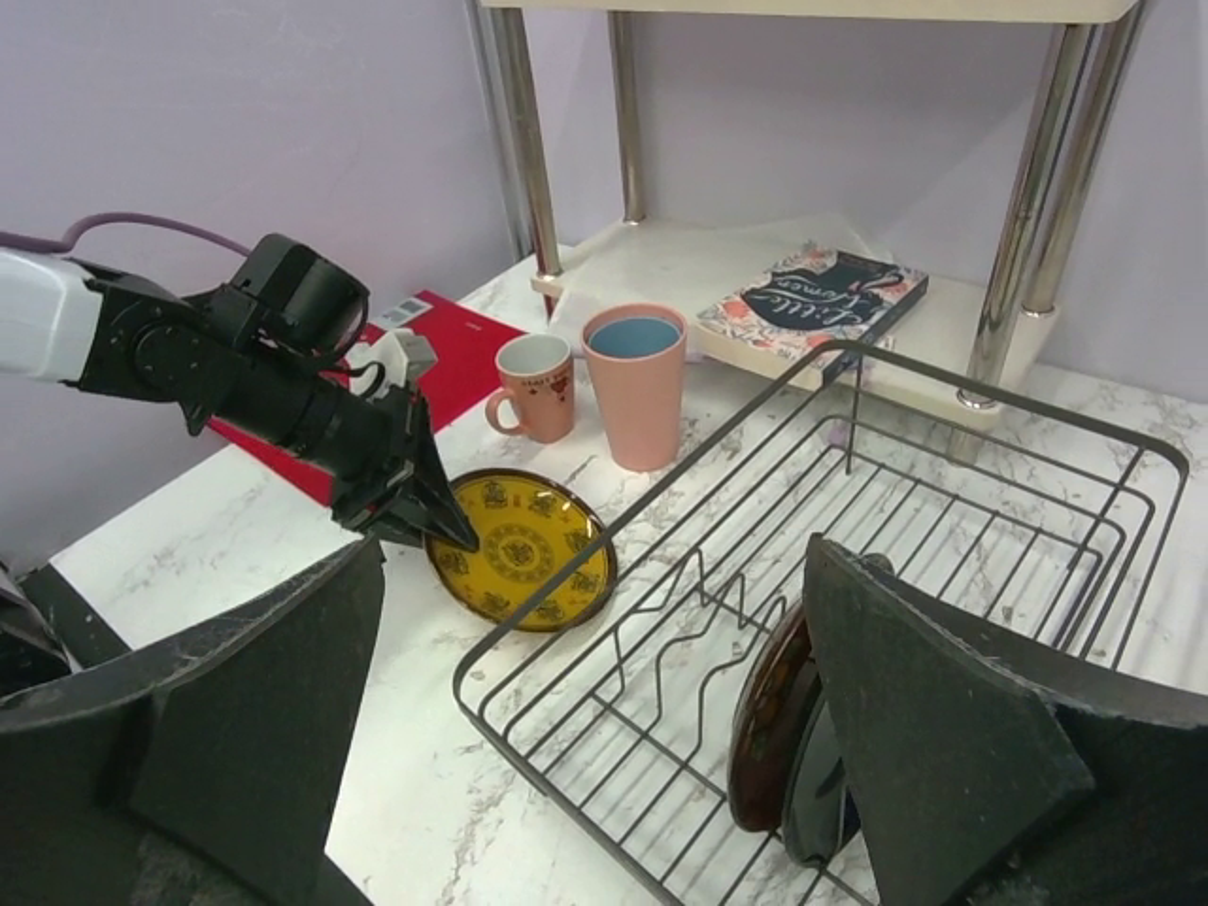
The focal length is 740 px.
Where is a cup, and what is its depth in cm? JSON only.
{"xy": [627, 376], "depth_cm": 57.6}
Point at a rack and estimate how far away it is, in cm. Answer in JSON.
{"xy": [610, 712], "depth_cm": 48.0}
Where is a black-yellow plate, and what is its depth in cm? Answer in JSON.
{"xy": [531, 523], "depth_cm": 57.4}
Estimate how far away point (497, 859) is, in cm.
42.0
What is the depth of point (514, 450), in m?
0.700
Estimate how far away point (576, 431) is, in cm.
71.0
